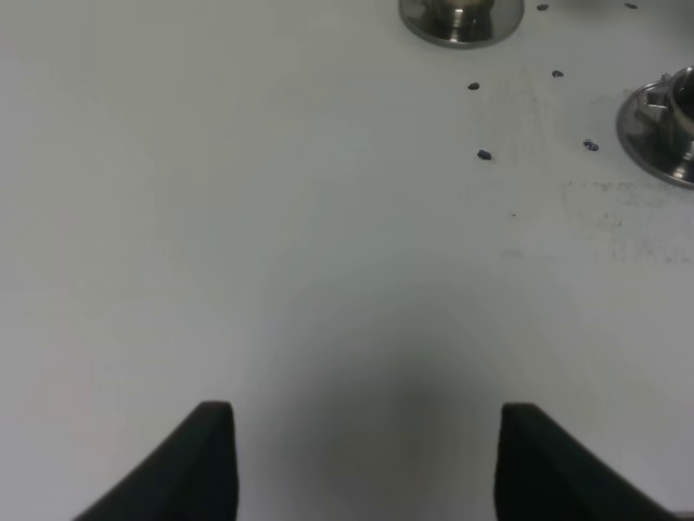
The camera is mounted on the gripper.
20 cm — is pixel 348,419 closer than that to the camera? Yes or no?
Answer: no
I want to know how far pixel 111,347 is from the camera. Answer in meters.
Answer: It's 0.339 m away.
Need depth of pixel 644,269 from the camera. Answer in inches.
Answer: About 14.9 in.
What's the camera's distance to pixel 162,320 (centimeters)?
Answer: Its depth is about 34.9 cm.
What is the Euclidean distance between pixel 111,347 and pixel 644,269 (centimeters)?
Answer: That's roughly 29.5 cm.
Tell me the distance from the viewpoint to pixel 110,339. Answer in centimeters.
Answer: Roughly 34.2 cm from the viewpoint.
